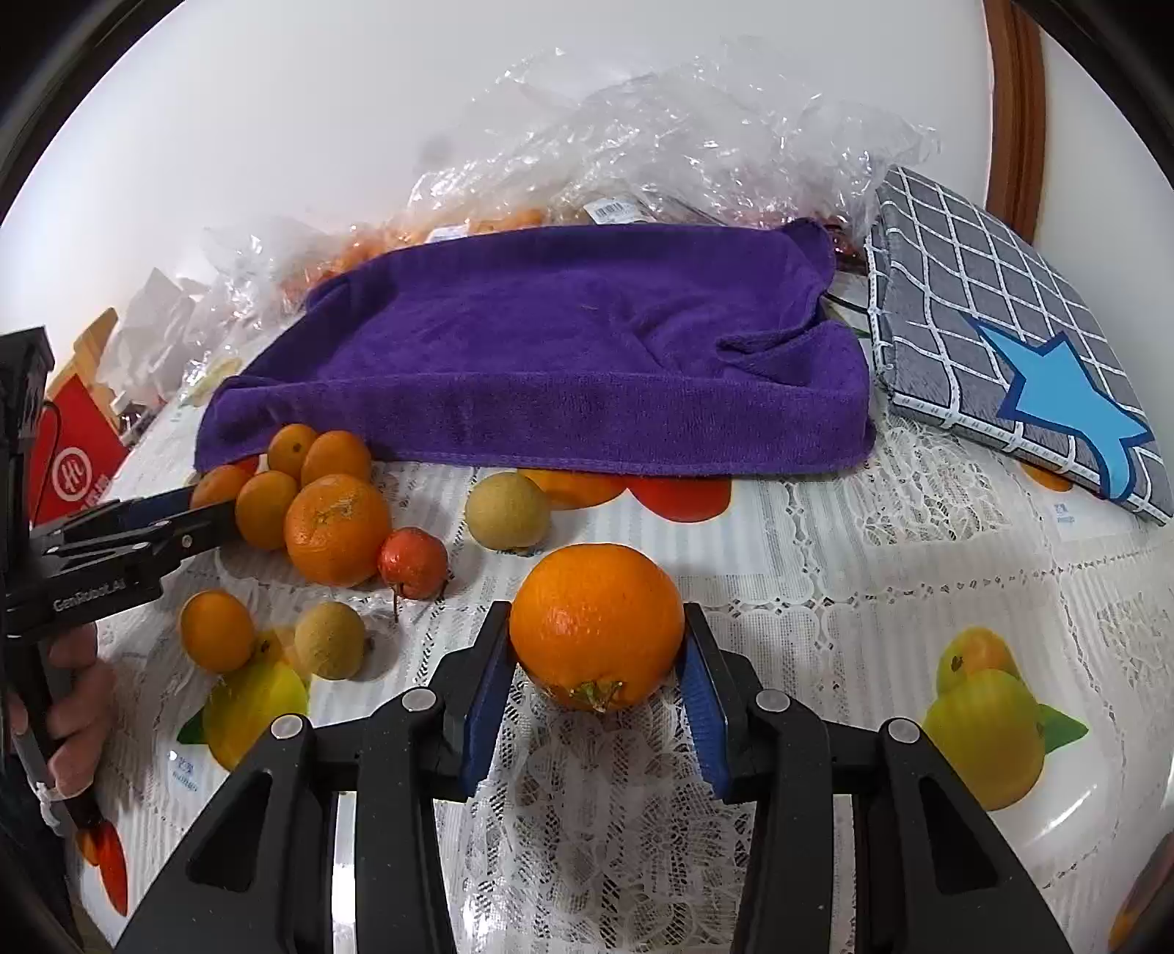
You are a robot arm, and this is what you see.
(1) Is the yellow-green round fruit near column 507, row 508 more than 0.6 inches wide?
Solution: yes
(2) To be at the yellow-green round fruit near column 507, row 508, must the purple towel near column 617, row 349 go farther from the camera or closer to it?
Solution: closer
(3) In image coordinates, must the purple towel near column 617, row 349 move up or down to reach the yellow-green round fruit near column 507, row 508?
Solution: down
